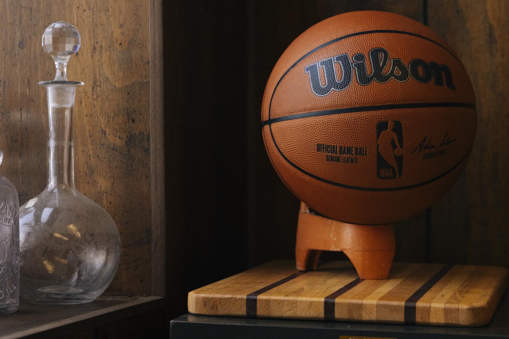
Q1. How broad is the glass decanter at (60, 208) in feet?
A1. 0.3 feet.

Q2. In the actual world, the faceted glass stopper at (61, 45) is how far from the glass decanter at (60, 208) in feet?
A2. 0.6 feet.

Q3. I'm wondering whether the faceted glass stopper at (61, 45) is less wide than 0.3 feet. True or false?
A3. True.

Q4. Distance of the glass decanter at (60, 208) from the lens in feet?
A4. 4.2 feet.

Q5. Length of the glass decanter at (60, 208) (longest side) in feet?
A5. 1.1 feet.

